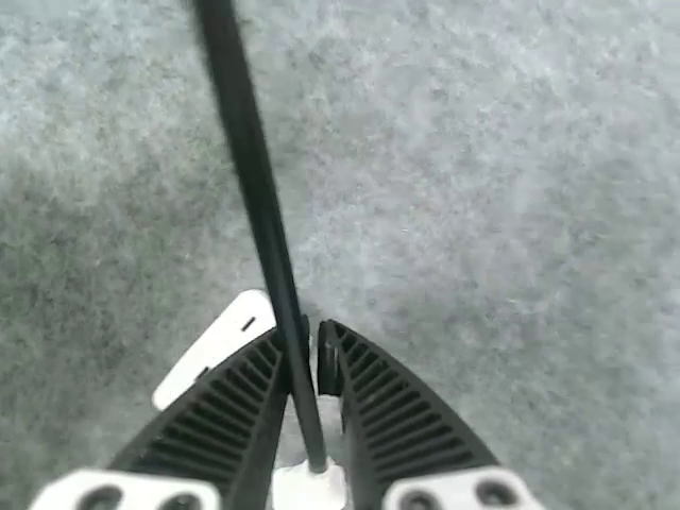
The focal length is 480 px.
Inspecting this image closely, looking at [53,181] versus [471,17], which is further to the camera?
[471,17]

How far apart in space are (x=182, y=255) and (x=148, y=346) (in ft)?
0.115

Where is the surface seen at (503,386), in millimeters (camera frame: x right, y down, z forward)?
(59, 51, 186)

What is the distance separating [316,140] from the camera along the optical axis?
186mm

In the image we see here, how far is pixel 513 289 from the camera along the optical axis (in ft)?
0.621

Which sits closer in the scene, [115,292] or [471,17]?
[115,292]

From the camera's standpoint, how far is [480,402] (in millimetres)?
184

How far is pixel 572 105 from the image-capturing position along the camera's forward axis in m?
0.198

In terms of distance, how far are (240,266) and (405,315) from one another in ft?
0.214

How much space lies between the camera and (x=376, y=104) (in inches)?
7.45

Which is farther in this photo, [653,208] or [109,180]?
[653,208]

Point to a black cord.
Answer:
[251,181]

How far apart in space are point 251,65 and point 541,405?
6.81 inches

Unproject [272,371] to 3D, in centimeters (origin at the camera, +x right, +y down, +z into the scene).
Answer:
(-1.8, 2.6, 10.9)

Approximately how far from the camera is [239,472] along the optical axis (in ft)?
0.264

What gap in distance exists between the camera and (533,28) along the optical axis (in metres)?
0.199

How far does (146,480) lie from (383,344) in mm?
118

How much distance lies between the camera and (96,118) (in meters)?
0.178
